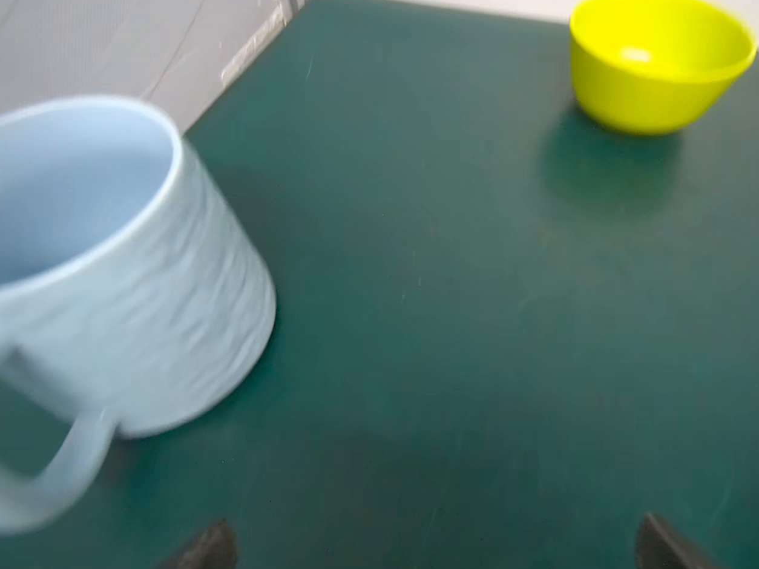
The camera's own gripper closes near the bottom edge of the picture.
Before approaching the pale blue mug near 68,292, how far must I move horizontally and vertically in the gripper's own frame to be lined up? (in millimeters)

Left 101 millimeters, up 44 millimeters.

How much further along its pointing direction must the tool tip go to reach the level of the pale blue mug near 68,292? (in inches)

1.6 inches.

